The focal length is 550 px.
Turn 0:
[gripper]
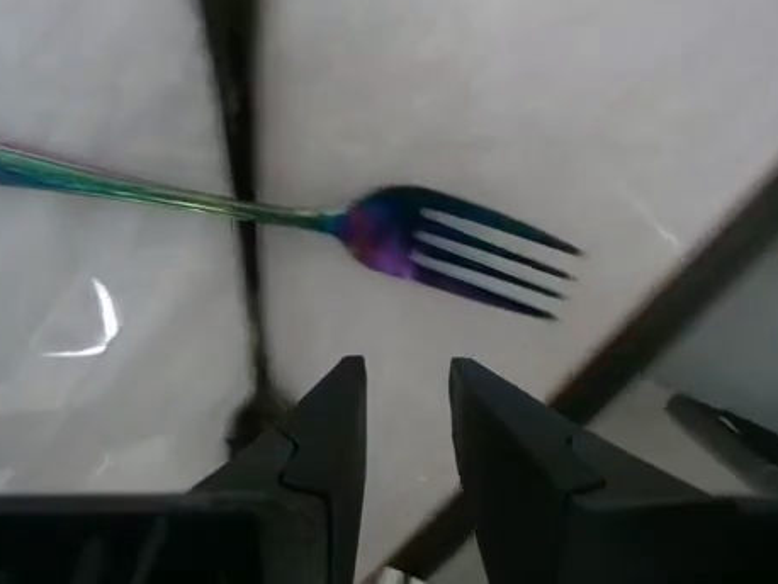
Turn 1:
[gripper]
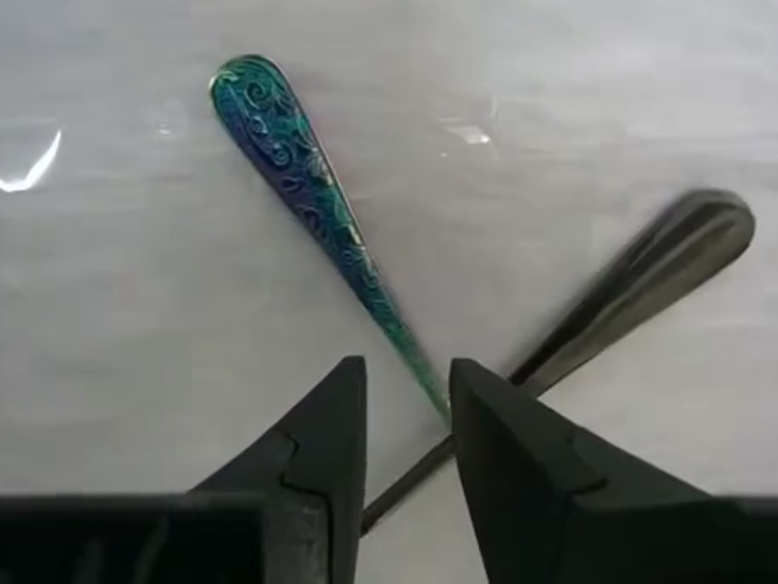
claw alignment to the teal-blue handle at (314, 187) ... 0.020 m to the left, 0.033 m up
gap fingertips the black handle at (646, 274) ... 0.066 m
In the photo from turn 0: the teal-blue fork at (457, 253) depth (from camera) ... 0.145 m
